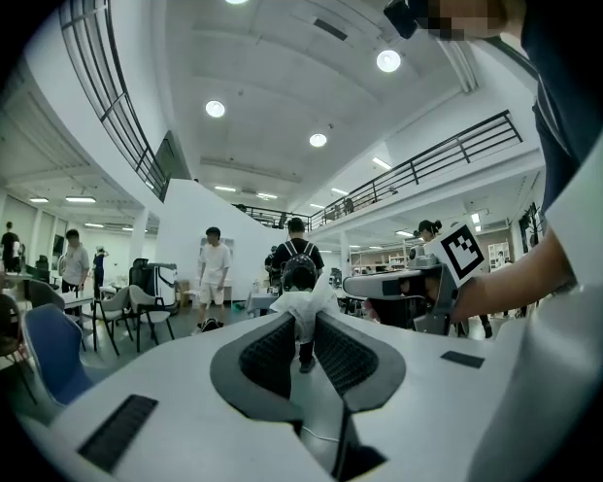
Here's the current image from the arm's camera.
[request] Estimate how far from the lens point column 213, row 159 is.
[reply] 6766 mm
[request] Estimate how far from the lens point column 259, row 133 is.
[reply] 5456 mm
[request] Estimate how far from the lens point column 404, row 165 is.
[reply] 3684 mm
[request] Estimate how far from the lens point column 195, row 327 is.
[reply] 2310 mm
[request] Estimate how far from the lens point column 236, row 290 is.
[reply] 4433 mm
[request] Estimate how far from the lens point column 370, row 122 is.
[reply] 4401 mm
